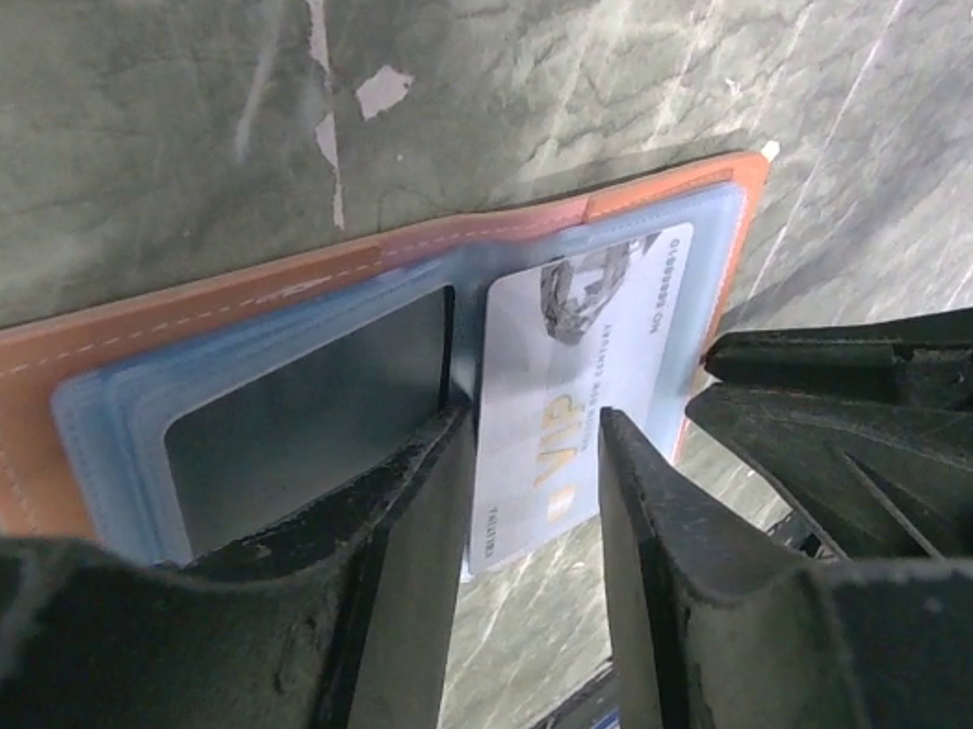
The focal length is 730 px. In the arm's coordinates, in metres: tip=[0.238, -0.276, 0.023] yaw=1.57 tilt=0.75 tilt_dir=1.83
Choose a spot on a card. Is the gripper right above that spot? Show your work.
Card: pixel (578, 325)
Going straight down, the gripper lands at: (525, 391)
Error right in the image ≈ 0.016 m
Error up in the image ≈ 0.010 m
Image right, in the arm's axes = (cos(yaw), sin(yaw)) = (cos(1.57), sin(1.57)) = (0.001, 1.000)
Image up, in the arm's axes = (-sin(yaw), cos(yaw)) = (-1.000, 0.001)
Move = error right × image right + error up × image up = 0.016 × (0.001, 1.000) + 0.010 × (-1.000, 0.001) = (-0.010, 0.016) m
Target = tip + move = (0.238, -0.276) + (-0.010, 0.016) = (0.228, -0.260) m
Distance to move = √((-0.010)² + 0.016²) = 0.019 m
Lined up (within 0.02 m)? 0.019 < 0.02, so yes
